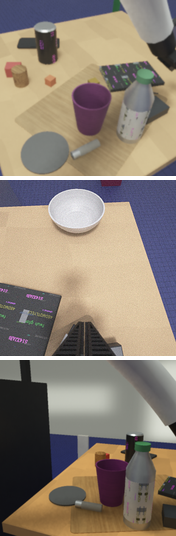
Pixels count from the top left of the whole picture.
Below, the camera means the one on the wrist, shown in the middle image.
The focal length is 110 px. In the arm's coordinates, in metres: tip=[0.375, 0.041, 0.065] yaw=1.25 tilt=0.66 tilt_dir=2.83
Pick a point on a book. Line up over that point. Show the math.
Book: at (14, 325)
Spot straight below the gripper: (85, 325)
Gap right in the image ≈ -0.112 m
Gap up in the image ≈ -0.001 m
Image right, in the arm's axes = (cos(yaw), sin(yaw)) = (cos(1.25), sin(1.25)) = (0.315, 0.949)
Image up, in the arm's axes = (-sin(yaw), cos(yaw)) = (-0.949, 0.315)
Move = gap right × image right + gap up × image up = -0.112 × (0.315, 0.949) + (-0.001) × (-0.949, 0.315) = (-0.034, -0.107) m
New position = tip + move = (0.375, 0.041) + (-0.034, -0.107) = (0.341, -0.066) m
Length of the move = √((-0.034)² + (-0.107)²) = 0.112 m
Lined up already (within 0.02 m)? 0.112 ≥ 0.02, so no
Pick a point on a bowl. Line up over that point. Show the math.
Bowl: at (76, 210)
Spot straight below the gripper: (85, 325)
Gap right in the image ≈ -0.026 m
Gap up in the image ≈ 0.269 m
Image right, in the arm's axes = (cos(yaw), sin(yaw)) = (cos(1.25), sin(1.25)) = (0.315, 0.949)
Image up, in the arm's axes = (-sin(yaw), cos(yaw)) = (-0.949, 0.315)
Move = gap right × image right + gap up × image up = -0.026 × (0.315, 0.949) + 0.269 × (-0.949, 0.315) = (-0.263, 0.060) m
New position = tip + move = (0.375, 0.041) + (-0.263, 0.060) = (0.112, 0.101) m
Length of the move = √((-0.263)² + 0.060²) = 0.270 m
Lined up already (within 0.02 m)? 0.270 ≥ 0.02, so no
